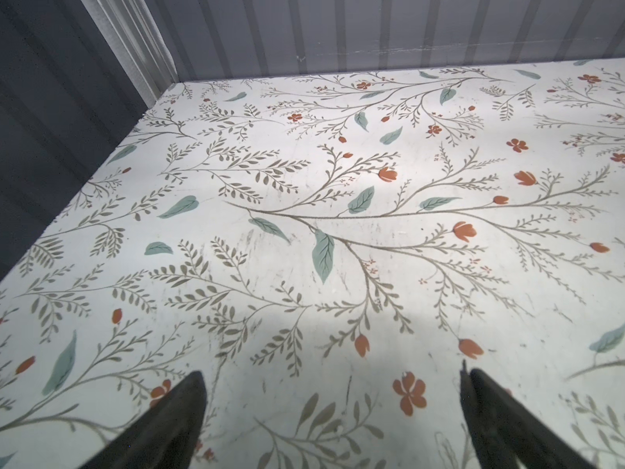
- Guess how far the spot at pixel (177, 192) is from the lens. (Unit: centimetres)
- The spot at pixel (177, 192) sits about 24.1 cm away.
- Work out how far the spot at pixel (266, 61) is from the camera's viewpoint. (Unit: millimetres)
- 383 mm, roughly.
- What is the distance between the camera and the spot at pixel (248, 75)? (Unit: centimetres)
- Estimated at 40.2 cm.
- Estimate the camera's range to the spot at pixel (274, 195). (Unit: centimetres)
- Approximately 22.1 cm.
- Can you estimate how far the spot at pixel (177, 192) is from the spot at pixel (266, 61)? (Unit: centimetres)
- I get 24.9 cm.
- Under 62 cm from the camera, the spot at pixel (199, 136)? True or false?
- true
